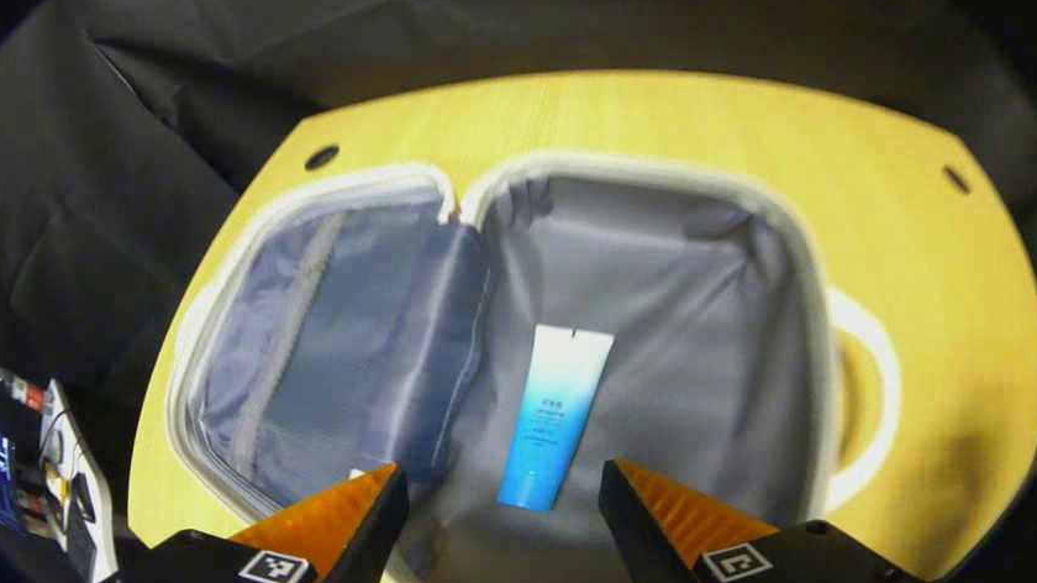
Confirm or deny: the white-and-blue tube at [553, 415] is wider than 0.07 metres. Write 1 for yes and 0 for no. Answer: 0
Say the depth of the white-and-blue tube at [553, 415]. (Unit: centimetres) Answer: The depth is 21.0 centimetres.
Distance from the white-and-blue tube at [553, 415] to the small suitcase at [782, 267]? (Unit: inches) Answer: Straight line: 6.7 inches.
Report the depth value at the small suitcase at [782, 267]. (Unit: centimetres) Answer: Its depth is about 19.4 centimetres.
